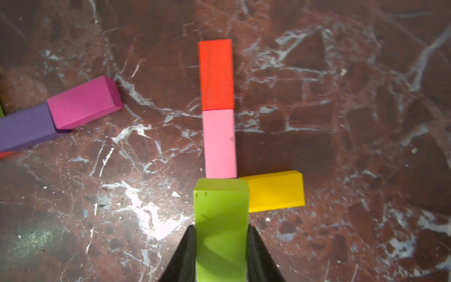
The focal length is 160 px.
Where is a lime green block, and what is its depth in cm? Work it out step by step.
Pixel: (221, 196)
Edges: (196, 230), (247, 230)
Size in the image = 247 - 196 = 51 px
True size: about 2.8 cm
Depth = focal length * true size / size in the image = 160 * 2.8 / 51 = 8.8 cm
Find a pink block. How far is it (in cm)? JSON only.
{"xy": [91, 100], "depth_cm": 14.9}
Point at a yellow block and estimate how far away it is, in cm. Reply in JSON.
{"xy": [276, 190], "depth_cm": 15.0}
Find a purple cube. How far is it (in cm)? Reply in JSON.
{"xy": [36, 122], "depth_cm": 15.1}
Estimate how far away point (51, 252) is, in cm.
17.1
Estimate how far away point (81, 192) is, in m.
0.168
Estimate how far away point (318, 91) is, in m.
0.159
